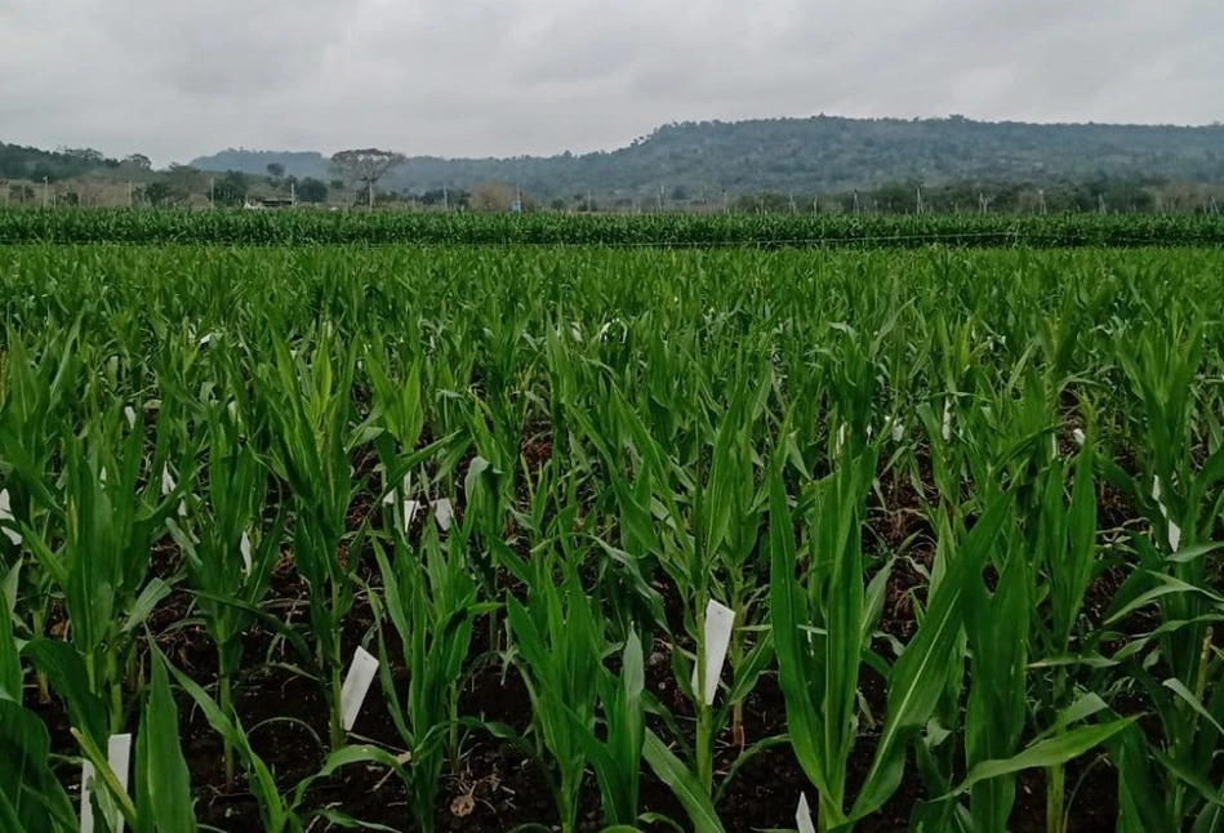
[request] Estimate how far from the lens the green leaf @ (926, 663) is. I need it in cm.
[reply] The green leaf @ (926, 663) sits about 169.2 cm away.
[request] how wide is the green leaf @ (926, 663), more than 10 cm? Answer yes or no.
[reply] no
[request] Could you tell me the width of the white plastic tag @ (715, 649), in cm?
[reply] Approximately 3.4 cm.
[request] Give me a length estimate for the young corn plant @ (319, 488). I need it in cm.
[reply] Approximately 79.1 cm.
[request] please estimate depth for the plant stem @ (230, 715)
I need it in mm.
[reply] 2351 mm or so.
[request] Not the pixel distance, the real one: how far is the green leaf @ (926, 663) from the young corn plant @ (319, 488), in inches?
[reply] The distance is about 46.4 in.
